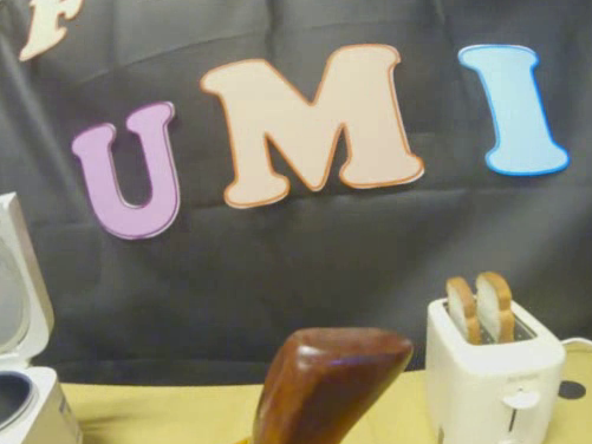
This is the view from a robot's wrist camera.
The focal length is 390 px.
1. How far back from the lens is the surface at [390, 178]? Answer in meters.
0.675
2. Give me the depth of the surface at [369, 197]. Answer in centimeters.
68.2
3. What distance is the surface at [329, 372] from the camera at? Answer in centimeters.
7.2
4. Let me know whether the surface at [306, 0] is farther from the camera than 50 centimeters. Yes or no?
Yes.
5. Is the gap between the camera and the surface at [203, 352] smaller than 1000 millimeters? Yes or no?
Yes.
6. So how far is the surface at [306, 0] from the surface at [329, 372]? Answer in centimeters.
83.7
